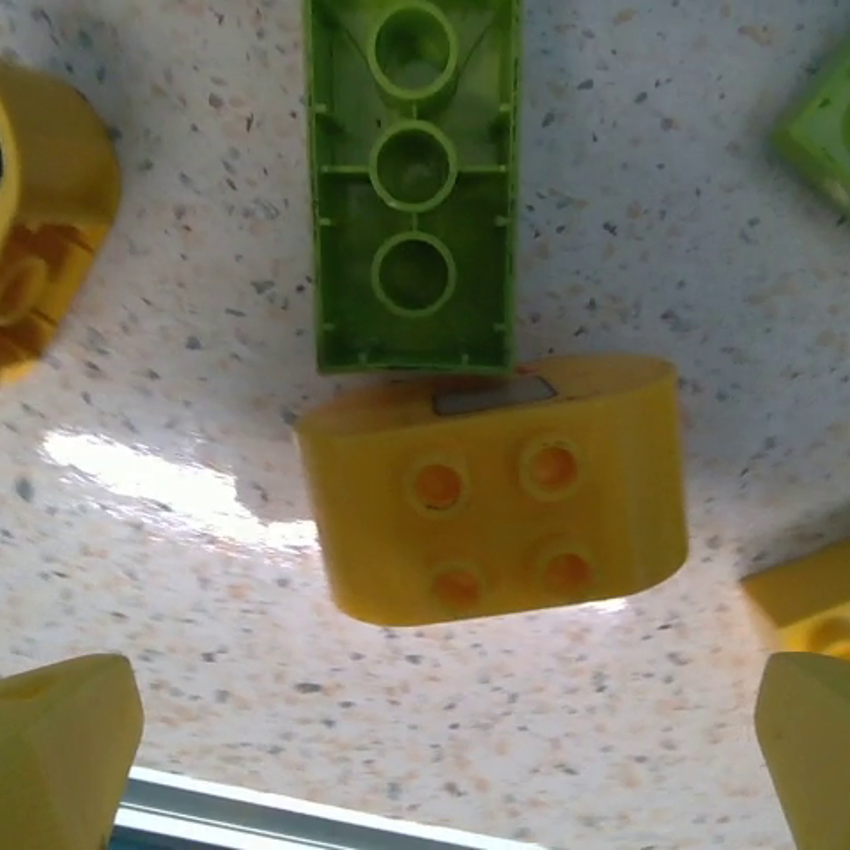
Checking alignment: is the yellow rounded brick at <496, 487> over 1.6 inches off the gripper's pointing line? Yes or no? -> No
Considering only the vertical axis of the image, is the overturned green brick at <411, 179> down or up from the yellow rounded brick at <496, 487>? -> up
